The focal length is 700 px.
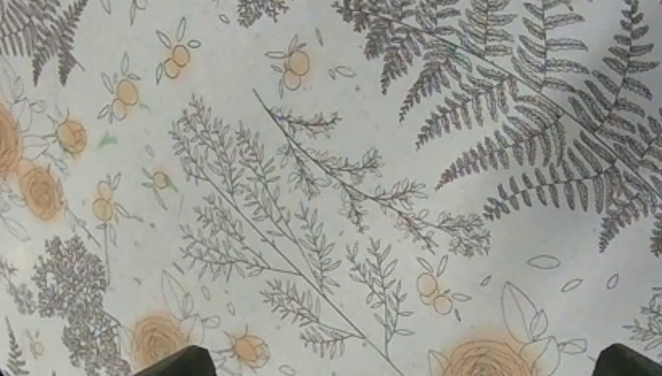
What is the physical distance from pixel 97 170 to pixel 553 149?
0.226m

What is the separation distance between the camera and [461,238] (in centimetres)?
27.3

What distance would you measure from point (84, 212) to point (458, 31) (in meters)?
0.215

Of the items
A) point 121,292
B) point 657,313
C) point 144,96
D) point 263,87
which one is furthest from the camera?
point 121,292

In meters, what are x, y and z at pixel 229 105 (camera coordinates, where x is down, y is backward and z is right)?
(-0.035, -0.319, -0.043)

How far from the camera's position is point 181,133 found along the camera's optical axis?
1.097 ft

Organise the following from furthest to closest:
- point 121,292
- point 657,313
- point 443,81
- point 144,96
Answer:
point 121,292 → point 144,96 → point 443,81 → point 657,313

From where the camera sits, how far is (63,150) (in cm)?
37.3

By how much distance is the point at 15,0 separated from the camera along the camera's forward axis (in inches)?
14.73

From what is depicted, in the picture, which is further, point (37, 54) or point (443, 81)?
point (37, 54)

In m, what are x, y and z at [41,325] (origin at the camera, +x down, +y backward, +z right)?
(0.077, -0.400, -0.160)

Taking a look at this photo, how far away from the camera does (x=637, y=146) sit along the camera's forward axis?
0.237m

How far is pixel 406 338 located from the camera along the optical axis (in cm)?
29.0

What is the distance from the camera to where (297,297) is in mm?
314

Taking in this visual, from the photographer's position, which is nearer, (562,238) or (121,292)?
(562,238)

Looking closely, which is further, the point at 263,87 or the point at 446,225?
the point at 263,87

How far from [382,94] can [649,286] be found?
0.413ft

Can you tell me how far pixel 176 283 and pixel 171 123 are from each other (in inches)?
3.02

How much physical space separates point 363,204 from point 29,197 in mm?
198

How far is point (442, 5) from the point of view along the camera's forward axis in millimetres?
267

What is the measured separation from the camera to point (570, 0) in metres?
0.243

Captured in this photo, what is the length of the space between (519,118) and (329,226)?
9.3 cm

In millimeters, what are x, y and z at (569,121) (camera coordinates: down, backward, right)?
(-24, -247, 86)
